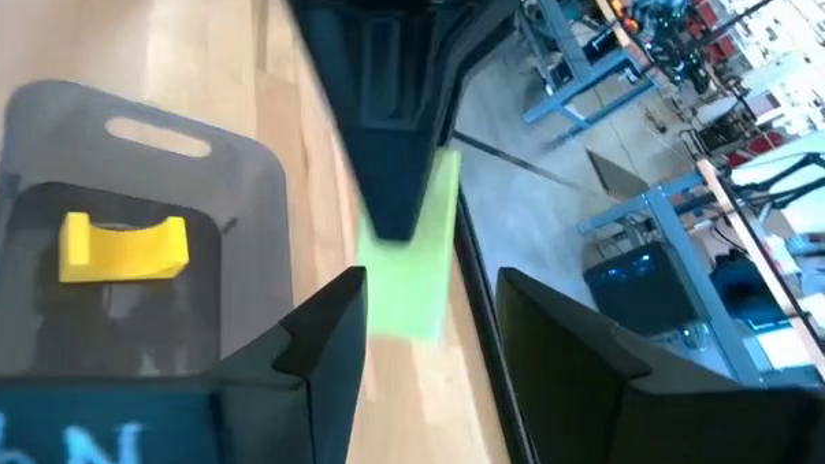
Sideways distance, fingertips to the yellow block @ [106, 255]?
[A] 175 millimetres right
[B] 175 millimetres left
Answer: [B]
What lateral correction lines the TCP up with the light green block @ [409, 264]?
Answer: 4 millimetres left
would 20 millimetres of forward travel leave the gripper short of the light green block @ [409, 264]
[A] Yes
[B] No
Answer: [A]
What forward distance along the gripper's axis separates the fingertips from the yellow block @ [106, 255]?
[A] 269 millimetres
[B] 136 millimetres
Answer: [B]
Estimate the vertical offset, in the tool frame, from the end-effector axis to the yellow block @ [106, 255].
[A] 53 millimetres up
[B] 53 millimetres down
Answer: [B]
